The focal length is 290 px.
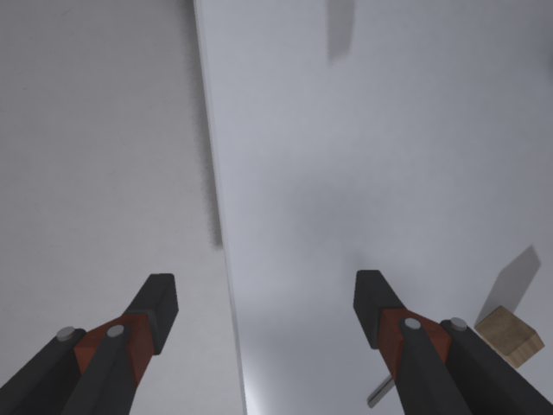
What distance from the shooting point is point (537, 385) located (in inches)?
13.30

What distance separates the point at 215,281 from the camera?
1.072 m

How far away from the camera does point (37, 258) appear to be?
87.2 centimetres

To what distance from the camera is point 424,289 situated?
8.48 inches

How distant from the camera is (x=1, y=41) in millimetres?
662

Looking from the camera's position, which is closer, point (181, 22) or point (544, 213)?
point (544, 213)

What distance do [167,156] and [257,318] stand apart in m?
0.770

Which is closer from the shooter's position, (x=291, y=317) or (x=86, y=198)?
(x=291, y=317)

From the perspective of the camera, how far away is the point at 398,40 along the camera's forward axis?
0.137 m

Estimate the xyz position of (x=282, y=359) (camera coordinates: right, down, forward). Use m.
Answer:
(0.004, 0.106, 0.205)

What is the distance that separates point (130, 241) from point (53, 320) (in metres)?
0.383

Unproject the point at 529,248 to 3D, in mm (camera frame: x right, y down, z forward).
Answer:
(198, 32, 229)

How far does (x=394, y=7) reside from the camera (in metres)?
0.131

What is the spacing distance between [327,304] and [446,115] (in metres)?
0.134

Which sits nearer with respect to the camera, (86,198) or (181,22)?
(181,22)

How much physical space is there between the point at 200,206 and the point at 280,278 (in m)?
0.807

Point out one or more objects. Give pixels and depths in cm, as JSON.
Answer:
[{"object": "block", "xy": [510, 336], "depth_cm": 23.2}]

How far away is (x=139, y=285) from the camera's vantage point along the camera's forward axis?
0.998m
